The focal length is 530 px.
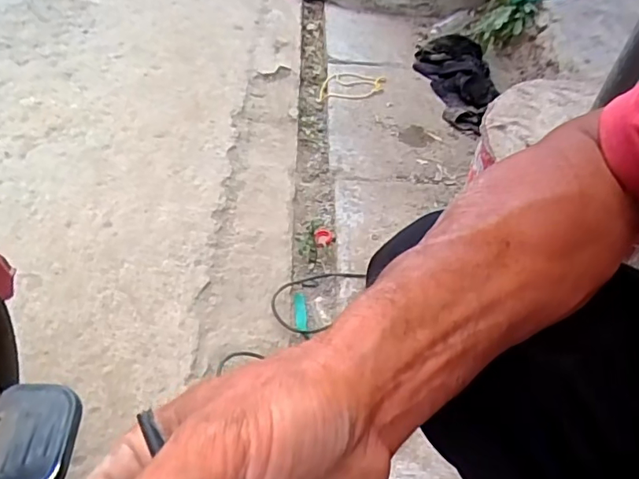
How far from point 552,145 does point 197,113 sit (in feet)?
3.605

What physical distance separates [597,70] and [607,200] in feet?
3.945

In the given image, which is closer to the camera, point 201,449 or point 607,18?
point 201,449

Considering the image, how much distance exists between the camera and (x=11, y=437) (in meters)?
0.455

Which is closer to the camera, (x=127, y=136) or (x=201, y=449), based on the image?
(x=201, y=449)

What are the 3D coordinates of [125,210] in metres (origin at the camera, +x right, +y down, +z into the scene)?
(-0.373, -0.056, 1.020)

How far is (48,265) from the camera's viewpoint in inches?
35.52

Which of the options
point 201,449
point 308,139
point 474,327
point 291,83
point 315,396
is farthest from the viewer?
point 291,83

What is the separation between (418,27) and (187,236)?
132.2 centimetres

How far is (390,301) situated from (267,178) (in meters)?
0.949

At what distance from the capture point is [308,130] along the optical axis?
1.334 m

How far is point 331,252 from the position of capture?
1011 mm

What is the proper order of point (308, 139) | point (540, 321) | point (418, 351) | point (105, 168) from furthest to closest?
point (308, 139)
point (105, 168)
point (540, 321)
point (418, 351)

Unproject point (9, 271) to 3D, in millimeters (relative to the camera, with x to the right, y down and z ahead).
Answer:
(-333, 35, 570)

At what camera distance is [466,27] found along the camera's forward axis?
1.917m

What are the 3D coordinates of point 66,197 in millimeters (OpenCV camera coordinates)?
(-497, -83, 1046)

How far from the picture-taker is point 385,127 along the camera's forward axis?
1.352m

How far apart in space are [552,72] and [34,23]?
1.515 metres

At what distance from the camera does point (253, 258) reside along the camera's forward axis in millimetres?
978

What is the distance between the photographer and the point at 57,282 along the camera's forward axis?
0.874 metres

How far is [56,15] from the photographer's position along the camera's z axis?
1.715 m

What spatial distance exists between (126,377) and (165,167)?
0.512 m

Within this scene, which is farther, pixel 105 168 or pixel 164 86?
pixel 164 86
